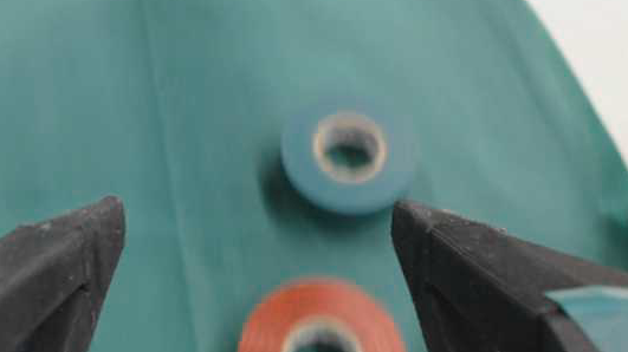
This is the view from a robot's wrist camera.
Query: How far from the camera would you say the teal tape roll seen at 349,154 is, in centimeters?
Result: about 40.5 cm
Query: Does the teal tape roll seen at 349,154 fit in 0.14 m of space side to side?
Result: yes
